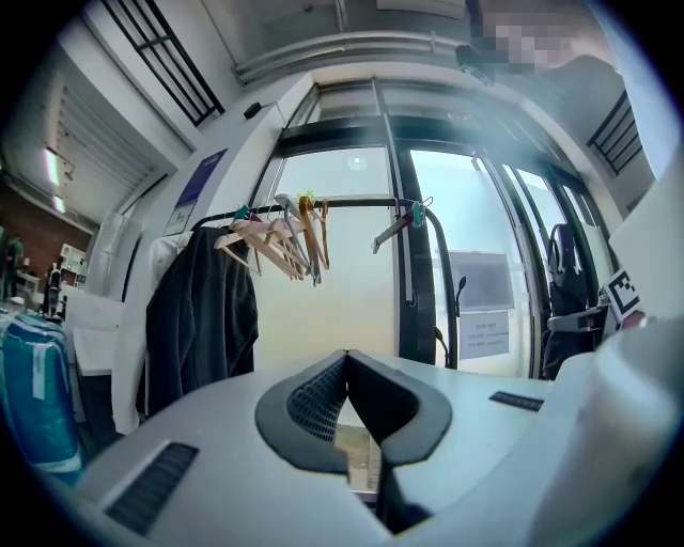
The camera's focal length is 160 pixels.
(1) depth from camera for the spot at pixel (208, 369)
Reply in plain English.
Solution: Somewhere near 11.2 inches.
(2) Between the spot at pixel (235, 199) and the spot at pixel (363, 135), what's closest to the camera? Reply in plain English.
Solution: That's the spot at pixel (235, 199).
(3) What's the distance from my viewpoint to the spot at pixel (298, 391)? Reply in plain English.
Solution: About 2.4 inches.
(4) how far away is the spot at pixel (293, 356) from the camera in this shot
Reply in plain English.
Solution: Roughly 27.9 inches from the viewpoint.
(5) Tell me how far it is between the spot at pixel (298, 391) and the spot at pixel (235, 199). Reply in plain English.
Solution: Best guess: 42.0 inches.
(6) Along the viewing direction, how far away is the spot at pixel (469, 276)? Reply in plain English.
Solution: Approximately 26.2 inches.
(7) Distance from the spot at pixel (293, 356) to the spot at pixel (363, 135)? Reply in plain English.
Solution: Estimated: 62.0 inches.
